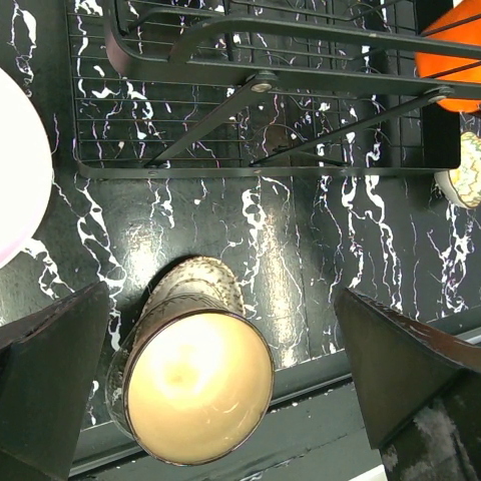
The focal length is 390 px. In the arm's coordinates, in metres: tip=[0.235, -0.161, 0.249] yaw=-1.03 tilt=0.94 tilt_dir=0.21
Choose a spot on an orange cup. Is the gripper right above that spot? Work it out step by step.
Orange cup: pixel (470, 34)
Going straight down, the gripper lands at: (125, 264)
Error right in the image ≈ 0.228 m
Error up in the image ≈ 0.183 m
Image right, in the arm's axes = (cos(yaw), sin(yaw)) = (cos(-1.03), sin(-1.03)) = (0.515, -0.857)
Image up, in the arm's axes = (-sin(yaw), cos(yaw)) = (0.857, 0.515)
Move = error right · image right + error up · image up = 0.228 · (0.515, -0.857) + 0.183 · (0.857, 0.515) = (0.274, -0.101) m
Target = tip + move = (0.235, -0.161) + (0.274, -0.101) = (0.509, -0.262) m
Length of the move = √(0.274² + (-0.101)²) = 0.292 m
Lined up (within 0.02 m)? 0.292 ≥ 0.02, so no
